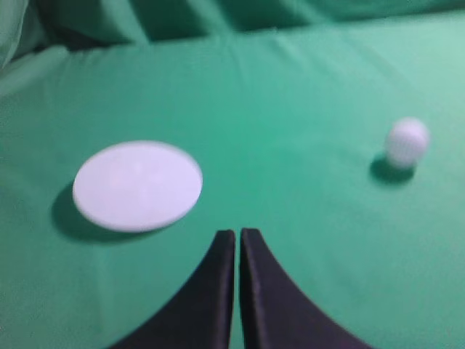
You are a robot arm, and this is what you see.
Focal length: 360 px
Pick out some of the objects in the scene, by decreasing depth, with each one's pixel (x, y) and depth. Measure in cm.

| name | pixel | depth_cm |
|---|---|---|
| white ball | [407, 141] | 35.5 |
| white plate | [142, 186] | 34.3 |

